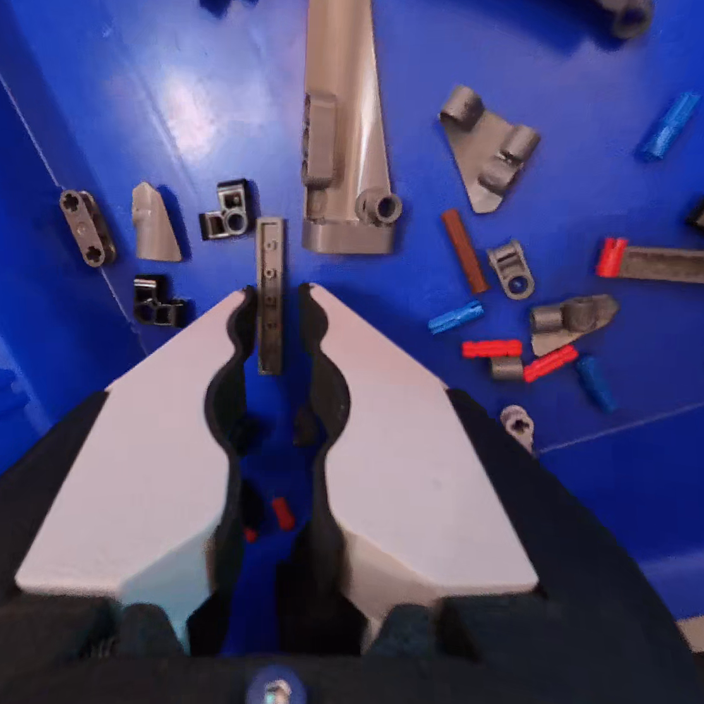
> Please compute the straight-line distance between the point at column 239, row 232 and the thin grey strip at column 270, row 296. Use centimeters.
2.1 cm.
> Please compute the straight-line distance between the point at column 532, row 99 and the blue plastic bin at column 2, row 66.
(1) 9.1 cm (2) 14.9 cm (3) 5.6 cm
(2) 14.9 cm
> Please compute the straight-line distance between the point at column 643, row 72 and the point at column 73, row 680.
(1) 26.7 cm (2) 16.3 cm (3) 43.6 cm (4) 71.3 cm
(2) 16.3 cm
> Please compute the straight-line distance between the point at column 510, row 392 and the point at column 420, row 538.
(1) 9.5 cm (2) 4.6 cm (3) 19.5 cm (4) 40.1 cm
(1) 9.5 cm
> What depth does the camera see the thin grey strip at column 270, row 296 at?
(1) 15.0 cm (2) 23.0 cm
(1) 15.0 cm
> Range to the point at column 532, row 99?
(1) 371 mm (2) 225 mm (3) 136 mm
(3) 136 mm
